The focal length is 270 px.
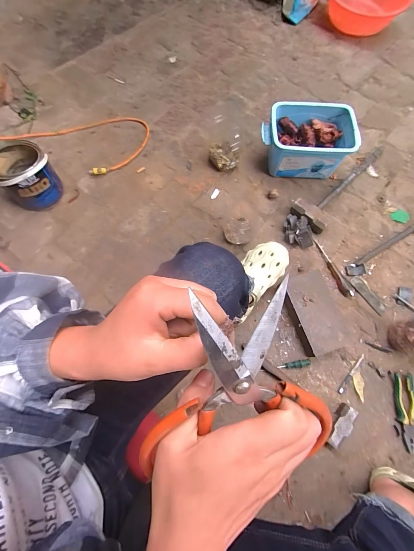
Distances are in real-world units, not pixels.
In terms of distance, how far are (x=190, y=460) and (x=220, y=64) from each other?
133.9 centimetres

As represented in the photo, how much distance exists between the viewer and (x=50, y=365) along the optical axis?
22.6 centimetres

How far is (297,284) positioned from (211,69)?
95.5 centimetres

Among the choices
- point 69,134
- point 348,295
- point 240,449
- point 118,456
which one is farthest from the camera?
point 69,134

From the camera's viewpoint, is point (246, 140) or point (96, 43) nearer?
point (246, 140)

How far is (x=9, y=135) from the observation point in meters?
1.004

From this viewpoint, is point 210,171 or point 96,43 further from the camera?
point 96,43

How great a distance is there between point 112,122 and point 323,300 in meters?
0.985

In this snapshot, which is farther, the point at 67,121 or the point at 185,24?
the point at 185,24

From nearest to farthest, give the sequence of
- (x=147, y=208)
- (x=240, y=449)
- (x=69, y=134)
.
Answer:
(x=240, y=449)
(x=147, y=208)
(x=69, y=134)

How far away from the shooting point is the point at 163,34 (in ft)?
3.831

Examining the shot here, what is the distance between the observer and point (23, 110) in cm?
106.3

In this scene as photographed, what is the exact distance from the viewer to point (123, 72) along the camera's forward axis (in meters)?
1.131

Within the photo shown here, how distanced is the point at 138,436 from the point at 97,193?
0.766m

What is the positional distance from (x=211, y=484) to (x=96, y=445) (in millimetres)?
274

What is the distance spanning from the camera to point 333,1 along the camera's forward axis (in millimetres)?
1043

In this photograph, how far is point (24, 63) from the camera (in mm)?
1152

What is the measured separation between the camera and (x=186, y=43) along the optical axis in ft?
3.747

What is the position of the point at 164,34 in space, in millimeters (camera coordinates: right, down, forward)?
(-185, -1053, 1167)

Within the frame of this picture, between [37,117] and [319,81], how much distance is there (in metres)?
1.105

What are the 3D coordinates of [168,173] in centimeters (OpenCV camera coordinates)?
(-13.8, -36.5, 95.8)

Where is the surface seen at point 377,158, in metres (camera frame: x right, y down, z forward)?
(0.570, -0.391, 0.902)

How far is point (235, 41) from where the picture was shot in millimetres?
1126
